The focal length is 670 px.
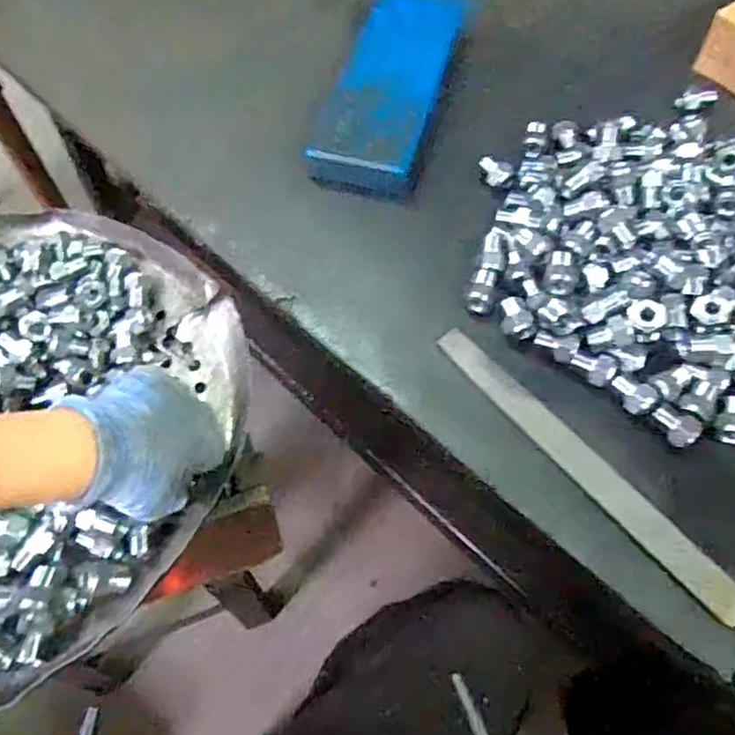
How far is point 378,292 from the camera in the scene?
0.52 meters

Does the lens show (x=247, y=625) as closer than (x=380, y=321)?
No

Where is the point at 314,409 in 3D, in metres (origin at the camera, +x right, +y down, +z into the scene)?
(-0.082, 0.064, 1.013)

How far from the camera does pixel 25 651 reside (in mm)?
414

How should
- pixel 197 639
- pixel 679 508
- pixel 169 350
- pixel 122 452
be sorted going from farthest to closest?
pixel 197 639 > pixel 169 350 > pixel 679 508 > pixel 122 452

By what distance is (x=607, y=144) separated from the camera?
1.808ft

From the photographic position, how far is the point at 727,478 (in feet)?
1.42

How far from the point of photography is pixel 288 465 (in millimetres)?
1016

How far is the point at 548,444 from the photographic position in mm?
456

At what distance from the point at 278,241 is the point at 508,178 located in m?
0.20

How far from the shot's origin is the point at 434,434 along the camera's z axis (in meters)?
0.47

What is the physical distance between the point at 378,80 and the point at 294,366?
1.651 ft

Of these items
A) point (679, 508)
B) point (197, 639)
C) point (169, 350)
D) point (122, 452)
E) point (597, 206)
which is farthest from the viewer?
point (197, 639)

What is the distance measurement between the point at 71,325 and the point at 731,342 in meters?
0.48

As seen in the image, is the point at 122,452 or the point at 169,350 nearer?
the point at 122,452

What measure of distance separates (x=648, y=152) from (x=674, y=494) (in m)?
0.28

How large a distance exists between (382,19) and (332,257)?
10.14 inches

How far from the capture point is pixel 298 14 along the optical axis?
0.72m

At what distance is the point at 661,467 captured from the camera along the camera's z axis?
17.33 inches

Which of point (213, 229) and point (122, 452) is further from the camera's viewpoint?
point (213, 229)

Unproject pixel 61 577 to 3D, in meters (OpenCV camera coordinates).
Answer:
(-0.203, 0.139, 0.440)

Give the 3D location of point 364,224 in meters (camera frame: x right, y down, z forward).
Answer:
(-0.003, -0.118, 0.548)

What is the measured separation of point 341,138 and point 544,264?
0.683 feet
